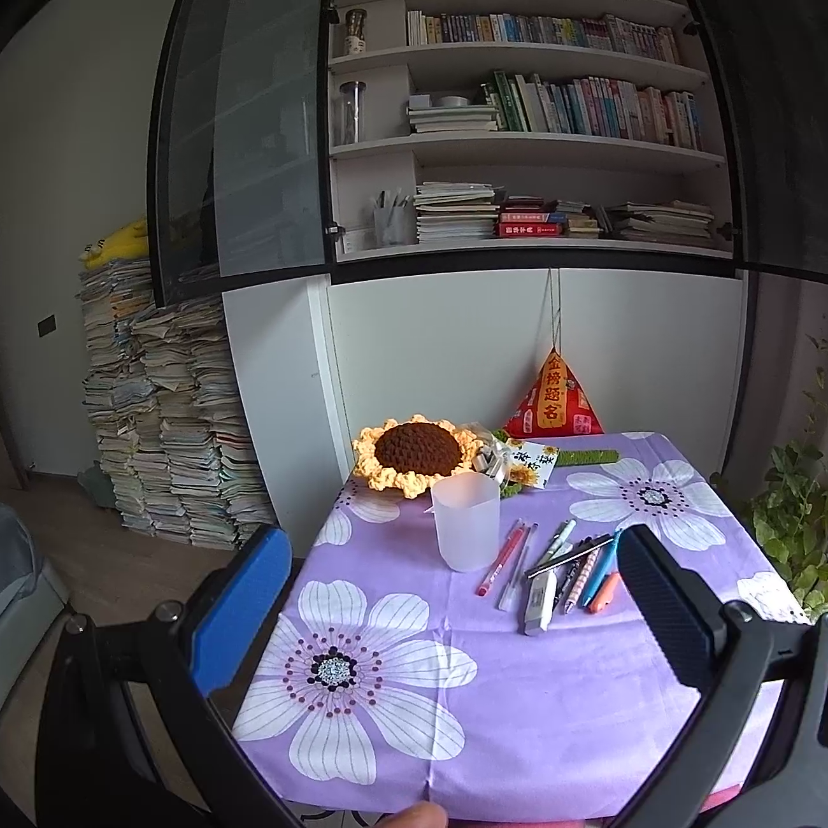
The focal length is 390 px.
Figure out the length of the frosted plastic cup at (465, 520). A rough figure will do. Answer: 5 inches
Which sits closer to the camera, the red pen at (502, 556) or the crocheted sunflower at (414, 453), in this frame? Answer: the red pen
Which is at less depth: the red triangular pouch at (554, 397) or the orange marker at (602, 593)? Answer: the orange marker
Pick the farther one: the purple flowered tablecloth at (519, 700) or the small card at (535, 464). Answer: the small card
